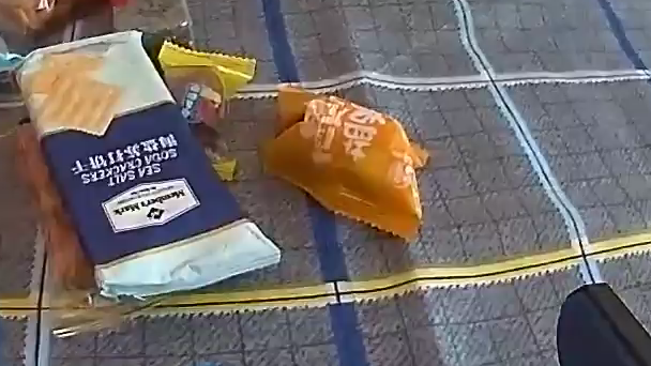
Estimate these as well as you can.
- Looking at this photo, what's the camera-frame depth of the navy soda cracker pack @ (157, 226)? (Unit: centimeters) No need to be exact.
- 20 centimeters
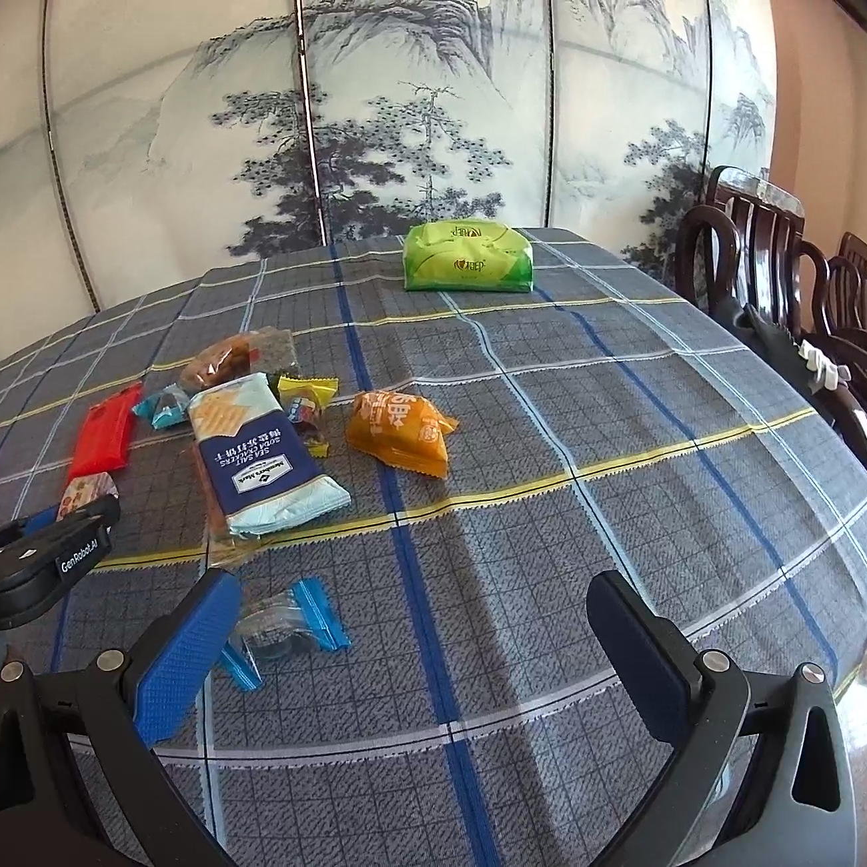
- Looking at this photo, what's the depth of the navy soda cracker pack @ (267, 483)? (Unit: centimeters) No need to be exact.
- 19 centimeters
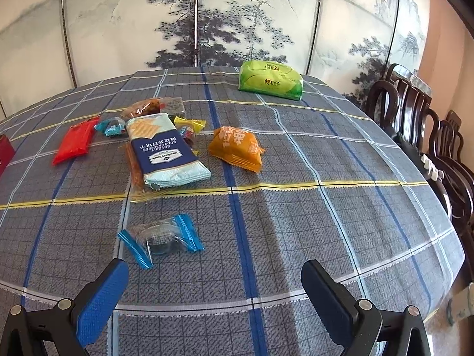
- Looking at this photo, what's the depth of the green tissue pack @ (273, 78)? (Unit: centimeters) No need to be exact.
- 35 centimeters
